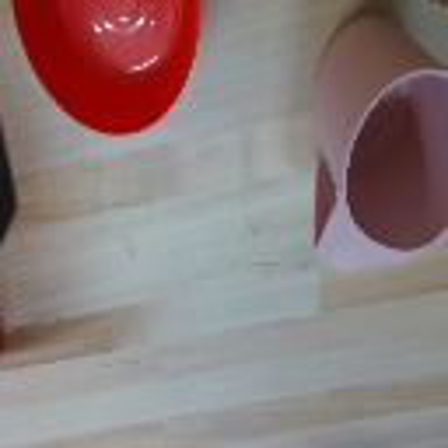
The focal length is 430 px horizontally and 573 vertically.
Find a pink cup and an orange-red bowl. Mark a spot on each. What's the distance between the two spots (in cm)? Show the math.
Pink cup: at (383, 166), depth ≈ 31.7 cm
Orange-red bowl: at (113, 61), depth ≈ 31.0 cm
Offset in the image plane ≈ 20.2 cm
Depth offset = 31.7 − 31.0 = 0.7 cm
Total distance = √(offset in the image plane² + depth offset²) = √(20.2² + 0.7²) = 20.2 cm
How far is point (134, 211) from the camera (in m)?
0.352
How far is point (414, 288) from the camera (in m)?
0.374
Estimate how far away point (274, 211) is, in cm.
35.3
